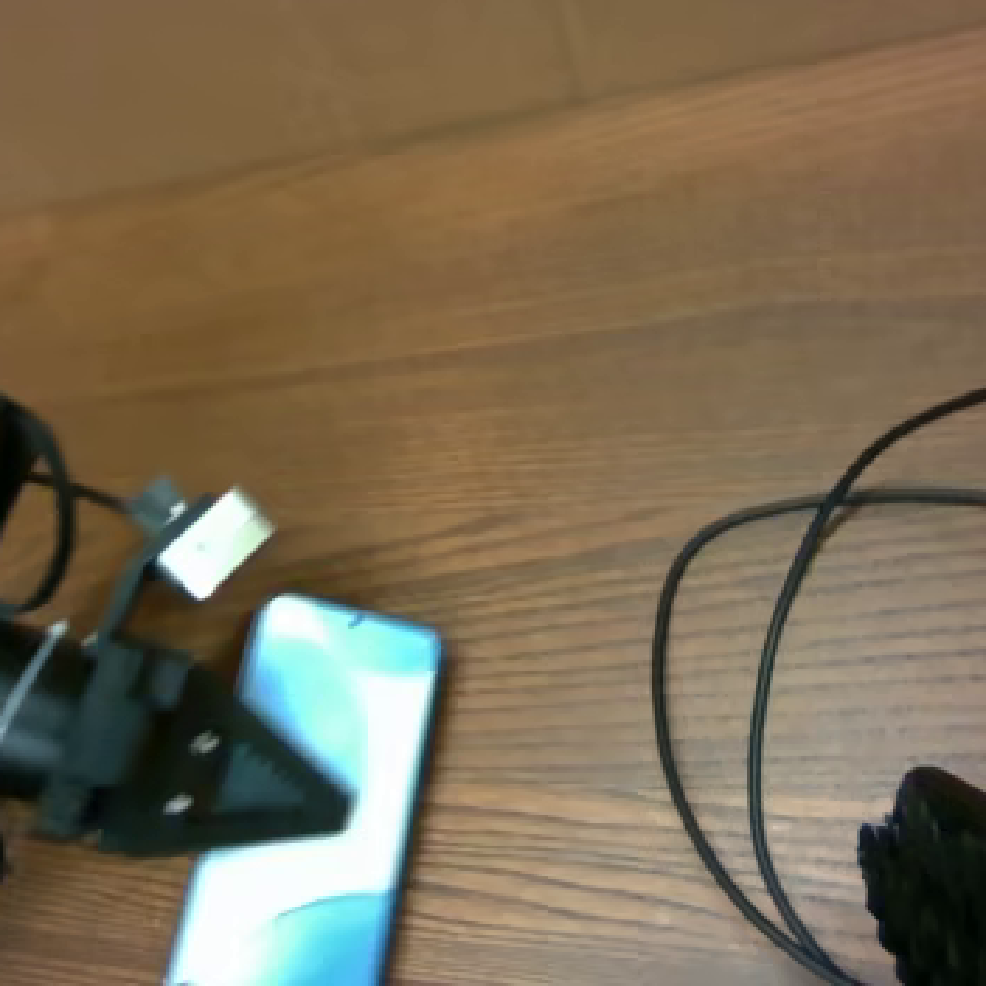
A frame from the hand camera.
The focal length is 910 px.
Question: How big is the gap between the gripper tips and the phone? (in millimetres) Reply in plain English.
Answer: The gap is 266 millimeters.

